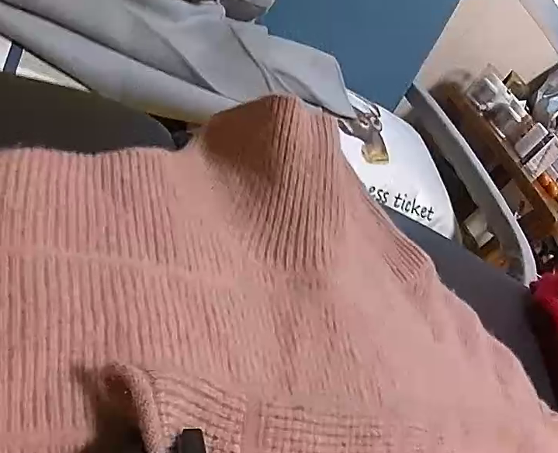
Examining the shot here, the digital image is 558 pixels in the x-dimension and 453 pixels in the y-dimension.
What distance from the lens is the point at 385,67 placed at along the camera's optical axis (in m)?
0.874

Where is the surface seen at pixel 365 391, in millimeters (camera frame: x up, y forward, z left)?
(-63, 180, -36)

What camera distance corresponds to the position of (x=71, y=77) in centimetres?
41.8

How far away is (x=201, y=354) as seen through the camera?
5.61 inches

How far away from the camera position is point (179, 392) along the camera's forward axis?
0.413 feet

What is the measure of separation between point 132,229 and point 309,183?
9.3 centimetres

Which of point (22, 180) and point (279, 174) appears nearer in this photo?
point (22, 180)

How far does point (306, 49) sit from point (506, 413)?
54.8 cm

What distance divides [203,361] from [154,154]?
0.090 metres

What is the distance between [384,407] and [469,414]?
73 mm

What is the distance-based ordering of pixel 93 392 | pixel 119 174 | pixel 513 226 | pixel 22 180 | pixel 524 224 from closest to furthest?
1. pixel 93 392
2. pixel 22 180
3. pixel 119 174
4. pixel 513 226
5. pixel 524 224

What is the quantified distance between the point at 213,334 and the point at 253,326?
0.063 ft

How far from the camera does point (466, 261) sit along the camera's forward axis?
41.1 cm

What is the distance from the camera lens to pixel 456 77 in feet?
4.273

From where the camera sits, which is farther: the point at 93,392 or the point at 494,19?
the point at 494,19

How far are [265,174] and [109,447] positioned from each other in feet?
0.455

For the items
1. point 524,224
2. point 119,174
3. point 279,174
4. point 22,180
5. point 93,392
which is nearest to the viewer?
point 93,392

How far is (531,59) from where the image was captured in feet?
4.323

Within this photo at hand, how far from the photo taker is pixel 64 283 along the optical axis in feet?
0.413

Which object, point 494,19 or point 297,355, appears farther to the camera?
point 494,19

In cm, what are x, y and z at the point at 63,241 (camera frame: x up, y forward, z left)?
(-0.3, 13.4, 6.5)

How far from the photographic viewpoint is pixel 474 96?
1267 millimetres

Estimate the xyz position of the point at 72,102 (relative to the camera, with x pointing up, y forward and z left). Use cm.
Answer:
(6.5, 21.5, 9.7)
